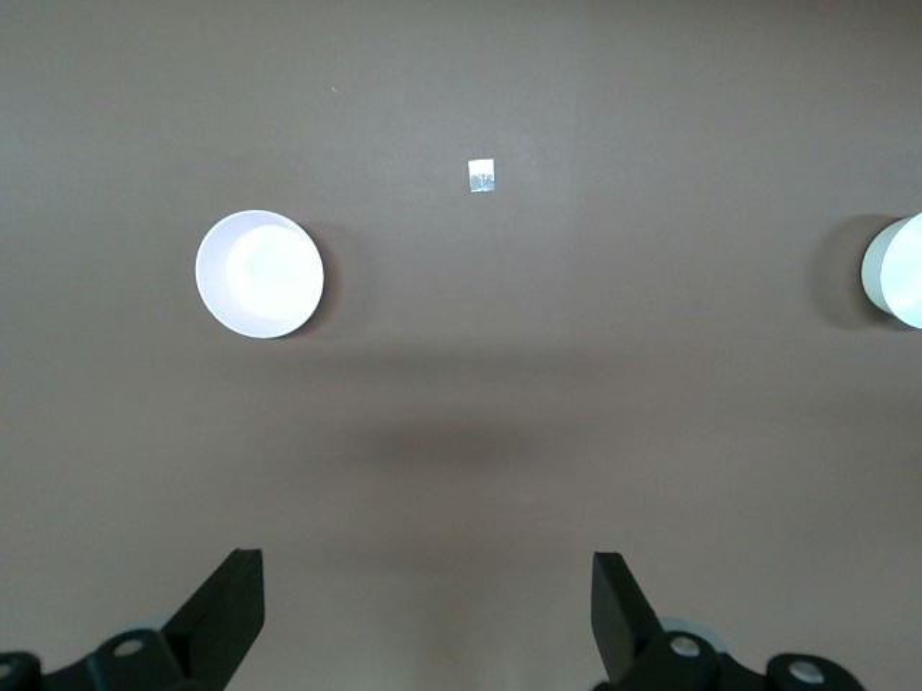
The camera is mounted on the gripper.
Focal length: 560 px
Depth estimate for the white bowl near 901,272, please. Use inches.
21.4

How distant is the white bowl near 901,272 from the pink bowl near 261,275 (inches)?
24.9

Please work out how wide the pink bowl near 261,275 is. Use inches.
4.9

